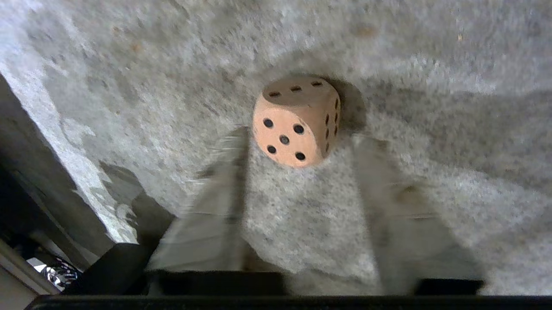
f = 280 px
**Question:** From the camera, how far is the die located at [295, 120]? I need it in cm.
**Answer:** 17.1

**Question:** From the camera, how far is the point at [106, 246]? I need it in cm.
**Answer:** 77.7

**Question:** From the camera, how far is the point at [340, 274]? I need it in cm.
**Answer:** 35.2

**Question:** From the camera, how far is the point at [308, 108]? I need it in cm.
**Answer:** 17.0

